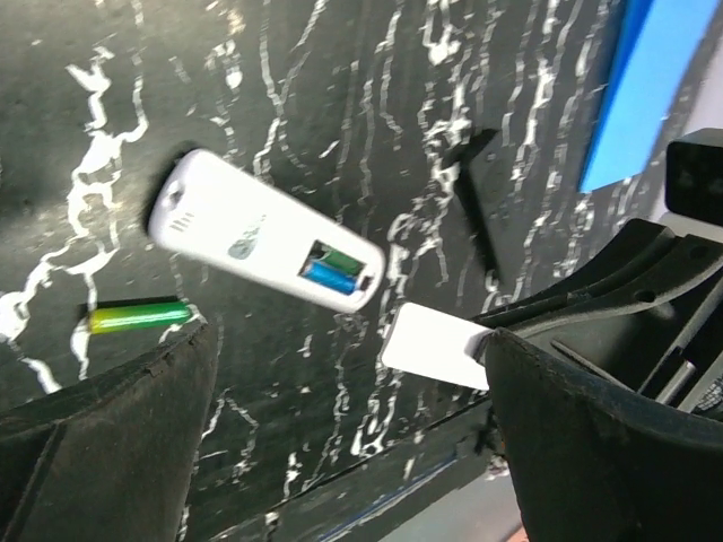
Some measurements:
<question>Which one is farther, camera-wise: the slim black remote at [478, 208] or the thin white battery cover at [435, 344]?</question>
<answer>The slim black remote is further away.</answer>
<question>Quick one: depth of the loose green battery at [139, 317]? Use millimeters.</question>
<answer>213mm.</answer>
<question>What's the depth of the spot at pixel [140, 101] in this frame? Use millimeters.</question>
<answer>The camera is 189mm from the spot at pixel [140, 101].</answer>
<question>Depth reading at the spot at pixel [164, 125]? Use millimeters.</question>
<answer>The depth is 198mm.</answer>
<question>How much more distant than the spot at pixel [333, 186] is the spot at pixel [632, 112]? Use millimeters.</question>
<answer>Estimated 217mm.</answer>
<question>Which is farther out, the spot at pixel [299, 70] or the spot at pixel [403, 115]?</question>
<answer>The spot at pixel [403, 115] lies farther out.</answer>
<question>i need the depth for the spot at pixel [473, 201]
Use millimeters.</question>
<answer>Around 361mm.</answer>
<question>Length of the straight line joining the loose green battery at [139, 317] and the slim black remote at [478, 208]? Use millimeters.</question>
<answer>247mm or so.</answer>
